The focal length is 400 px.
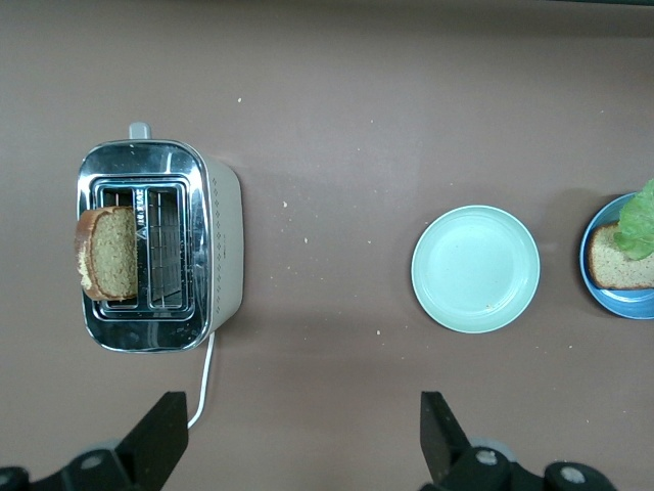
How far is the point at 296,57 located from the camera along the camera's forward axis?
61.4 centimetres

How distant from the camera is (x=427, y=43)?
0.610m

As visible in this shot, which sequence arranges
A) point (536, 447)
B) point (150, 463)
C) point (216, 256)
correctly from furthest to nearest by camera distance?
point (536, 447), point (216, 256), point (150, 463)

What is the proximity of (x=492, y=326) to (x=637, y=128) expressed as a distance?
0.383 m

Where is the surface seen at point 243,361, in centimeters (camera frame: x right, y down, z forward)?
(-14.2, 18.3, 64.7)

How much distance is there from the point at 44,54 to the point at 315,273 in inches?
21.58

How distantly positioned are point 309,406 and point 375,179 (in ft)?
1.262

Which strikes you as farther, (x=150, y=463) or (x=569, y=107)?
(x=569, y=107)

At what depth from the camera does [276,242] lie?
633mm

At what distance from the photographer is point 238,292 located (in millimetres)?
595

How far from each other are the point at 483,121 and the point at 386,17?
0.220m

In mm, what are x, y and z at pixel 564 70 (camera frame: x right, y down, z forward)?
(364, -279, 609)

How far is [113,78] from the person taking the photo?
0.620 m

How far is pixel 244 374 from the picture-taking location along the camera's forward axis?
0.649 metres

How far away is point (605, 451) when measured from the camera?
0.648m

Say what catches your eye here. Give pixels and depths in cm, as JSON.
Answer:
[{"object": "toaster", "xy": [158, 246], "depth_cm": 47.3}]

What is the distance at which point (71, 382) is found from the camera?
2.148ft

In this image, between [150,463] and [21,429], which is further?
[21,429]
